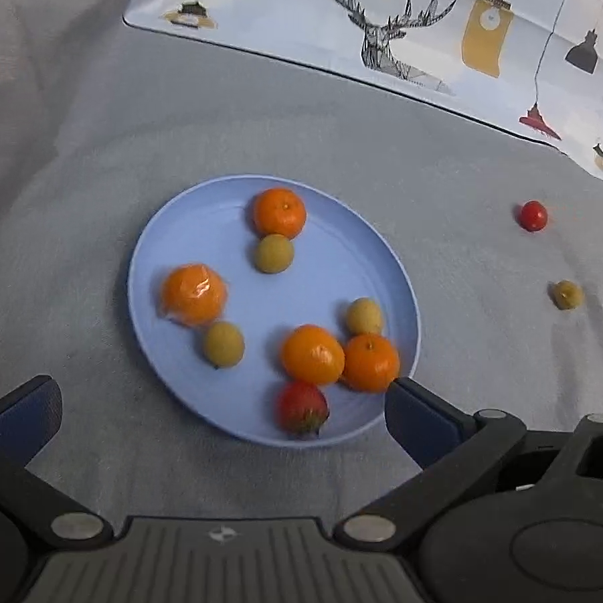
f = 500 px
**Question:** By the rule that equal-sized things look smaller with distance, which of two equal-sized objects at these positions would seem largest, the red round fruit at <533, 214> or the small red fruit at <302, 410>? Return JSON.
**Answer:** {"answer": "the small red fruit"}

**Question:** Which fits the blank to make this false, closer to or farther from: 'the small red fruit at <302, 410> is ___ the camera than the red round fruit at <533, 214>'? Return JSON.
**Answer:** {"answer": "farther from"}

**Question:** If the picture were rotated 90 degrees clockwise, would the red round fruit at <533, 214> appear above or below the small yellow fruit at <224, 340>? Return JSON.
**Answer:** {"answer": "below"}

